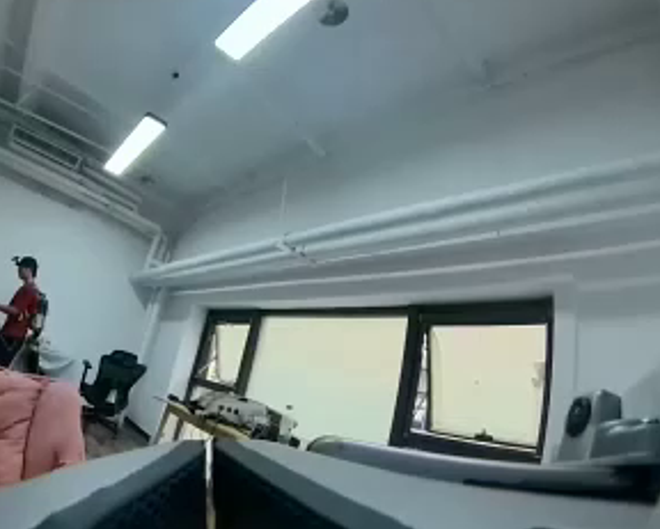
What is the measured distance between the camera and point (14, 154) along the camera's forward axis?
106.57 inches

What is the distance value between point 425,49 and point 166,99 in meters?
2.25

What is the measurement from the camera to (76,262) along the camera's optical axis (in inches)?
134.54

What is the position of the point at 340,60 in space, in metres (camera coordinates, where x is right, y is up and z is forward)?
(0.148, 1.465, 2.374)

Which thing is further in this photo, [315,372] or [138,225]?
[138,225]

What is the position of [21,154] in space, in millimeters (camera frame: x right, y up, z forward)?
(-3404, 1342, 2768)

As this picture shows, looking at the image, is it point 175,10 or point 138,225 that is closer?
point 175,10

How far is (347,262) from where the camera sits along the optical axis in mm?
2516

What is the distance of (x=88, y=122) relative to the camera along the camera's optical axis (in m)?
2.97

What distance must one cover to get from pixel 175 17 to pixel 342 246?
2.10 m

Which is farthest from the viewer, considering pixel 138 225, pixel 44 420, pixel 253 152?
pixel 138 225

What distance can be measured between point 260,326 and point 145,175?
2.21 m

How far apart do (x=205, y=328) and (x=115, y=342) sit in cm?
118.4

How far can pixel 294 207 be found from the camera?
304.4cm

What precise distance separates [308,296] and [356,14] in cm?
207.0

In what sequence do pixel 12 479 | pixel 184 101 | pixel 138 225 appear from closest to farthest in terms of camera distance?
pixel 12 479, pixel 184 101, pixel 138 225

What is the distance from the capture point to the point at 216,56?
2.42 metres

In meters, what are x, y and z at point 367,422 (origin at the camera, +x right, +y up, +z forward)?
(0.300, -1.073, 2.346)

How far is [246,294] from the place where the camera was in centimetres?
325.1

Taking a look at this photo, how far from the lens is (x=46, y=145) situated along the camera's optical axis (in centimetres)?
288.8

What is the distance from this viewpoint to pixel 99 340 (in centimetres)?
346.1

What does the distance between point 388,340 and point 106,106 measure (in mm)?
3461

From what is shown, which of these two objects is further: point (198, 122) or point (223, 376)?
point (223, 376)
